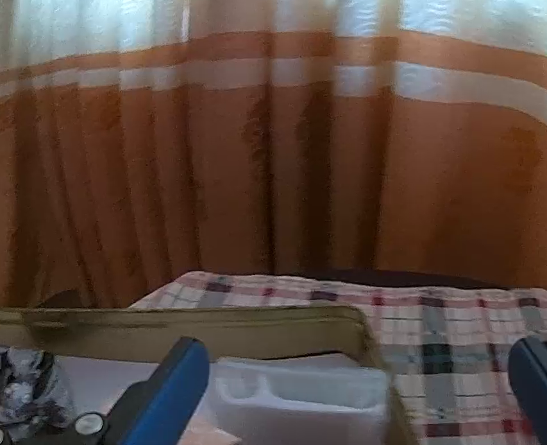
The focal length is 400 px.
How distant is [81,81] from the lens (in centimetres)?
67.8

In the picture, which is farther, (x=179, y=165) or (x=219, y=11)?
(x=179, y=165)

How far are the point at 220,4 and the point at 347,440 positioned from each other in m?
0.432

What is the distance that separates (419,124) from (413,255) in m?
0.150

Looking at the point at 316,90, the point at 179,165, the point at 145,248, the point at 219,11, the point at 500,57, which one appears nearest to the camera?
the point at 500,57

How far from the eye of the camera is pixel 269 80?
0.452m

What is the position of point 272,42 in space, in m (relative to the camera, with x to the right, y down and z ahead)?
(-0.009, -0.210, 0.427)

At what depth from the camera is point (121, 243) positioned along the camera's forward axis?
0.812m

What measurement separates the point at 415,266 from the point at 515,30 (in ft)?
0.948

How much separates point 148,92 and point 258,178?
0.840 ft

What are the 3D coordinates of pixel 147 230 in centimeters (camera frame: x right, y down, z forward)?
(-24.0, 1.3, 71.5)

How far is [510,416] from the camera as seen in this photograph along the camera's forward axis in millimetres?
182

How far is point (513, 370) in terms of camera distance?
0.089 meters

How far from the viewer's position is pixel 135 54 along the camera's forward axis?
22.72 inches

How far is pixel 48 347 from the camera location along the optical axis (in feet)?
0.717

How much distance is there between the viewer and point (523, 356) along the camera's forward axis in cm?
8.5

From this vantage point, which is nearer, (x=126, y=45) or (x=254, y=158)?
(x=254, y=158)

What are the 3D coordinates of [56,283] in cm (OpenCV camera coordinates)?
(-71.2, 18.4, 111.8)

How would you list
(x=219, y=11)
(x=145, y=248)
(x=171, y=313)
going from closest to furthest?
1. (x=171, y=313)
2. (x=219, y=11)
3. (x=145, y=248)

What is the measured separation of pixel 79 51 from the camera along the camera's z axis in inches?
26.06

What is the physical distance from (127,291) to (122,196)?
246 mm
